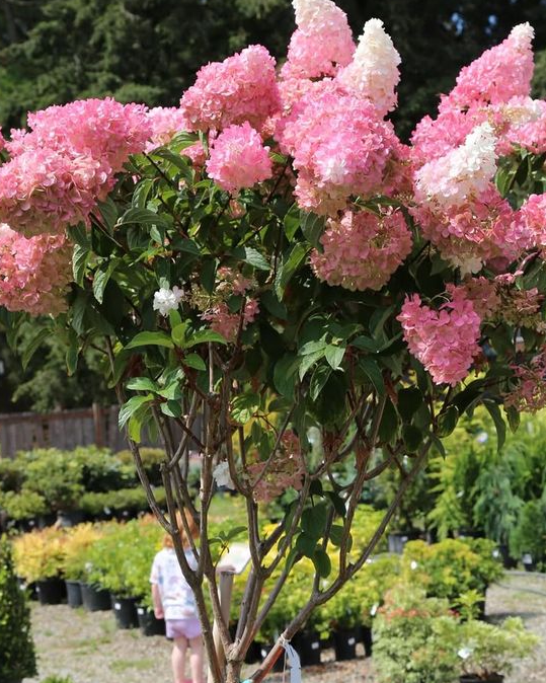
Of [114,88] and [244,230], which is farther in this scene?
[114,88]

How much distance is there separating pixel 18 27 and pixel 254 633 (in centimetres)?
2659

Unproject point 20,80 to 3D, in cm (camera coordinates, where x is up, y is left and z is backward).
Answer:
(558, 540, -2505)

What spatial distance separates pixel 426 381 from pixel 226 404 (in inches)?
16.6

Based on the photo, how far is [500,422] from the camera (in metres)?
2.36

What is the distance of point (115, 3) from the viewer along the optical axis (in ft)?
67.4

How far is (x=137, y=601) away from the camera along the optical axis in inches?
374

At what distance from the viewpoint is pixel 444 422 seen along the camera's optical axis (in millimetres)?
2286

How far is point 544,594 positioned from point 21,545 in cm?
498

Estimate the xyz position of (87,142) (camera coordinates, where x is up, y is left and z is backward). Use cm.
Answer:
(33, 31, -194)

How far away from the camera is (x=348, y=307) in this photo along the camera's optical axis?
2.18 meters

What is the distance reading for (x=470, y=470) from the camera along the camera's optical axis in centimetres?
1149

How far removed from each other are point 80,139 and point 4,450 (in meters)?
18.7

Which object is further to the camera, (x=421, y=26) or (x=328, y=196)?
(x=421, y=26)

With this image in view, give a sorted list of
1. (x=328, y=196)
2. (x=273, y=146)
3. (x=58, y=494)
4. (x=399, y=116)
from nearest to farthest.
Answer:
(x=328, y=196) < (x=273, y=146) < (x=58, y=494) < (x=399, y=116)

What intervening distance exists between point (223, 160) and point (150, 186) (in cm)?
21

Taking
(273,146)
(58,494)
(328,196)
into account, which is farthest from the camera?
(58,494)

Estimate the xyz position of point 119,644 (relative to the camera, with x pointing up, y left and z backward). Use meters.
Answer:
(-2.38, 1.21, -9.06)

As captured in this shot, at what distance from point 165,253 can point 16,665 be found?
4164 millimetres

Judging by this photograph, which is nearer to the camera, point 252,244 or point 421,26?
point 252,244

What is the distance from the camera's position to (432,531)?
475 inches

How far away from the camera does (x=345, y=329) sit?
1.97m

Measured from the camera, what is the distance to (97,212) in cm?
205
